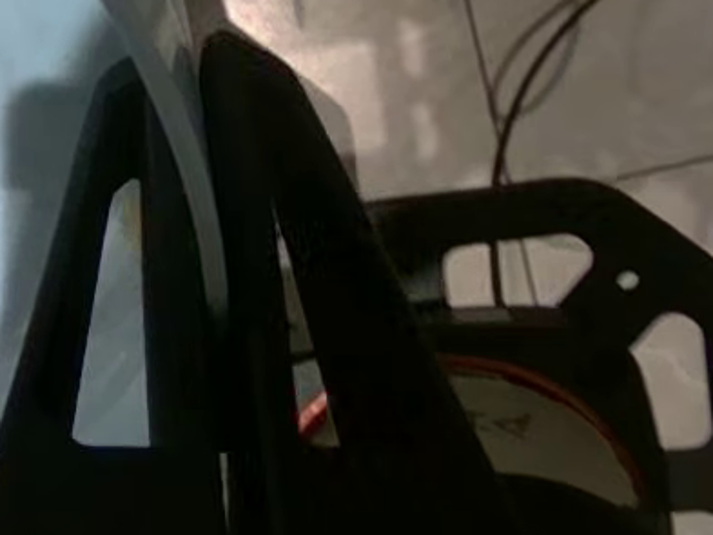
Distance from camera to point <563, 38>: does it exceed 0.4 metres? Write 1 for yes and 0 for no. 1
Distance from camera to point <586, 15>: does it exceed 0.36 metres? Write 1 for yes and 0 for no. 1
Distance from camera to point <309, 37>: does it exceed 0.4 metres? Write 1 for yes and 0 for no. 1
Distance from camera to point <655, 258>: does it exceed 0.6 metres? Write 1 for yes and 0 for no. 0
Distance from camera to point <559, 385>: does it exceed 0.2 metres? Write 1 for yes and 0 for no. 1
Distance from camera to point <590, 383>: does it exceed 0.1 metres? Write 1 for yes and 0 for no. 1
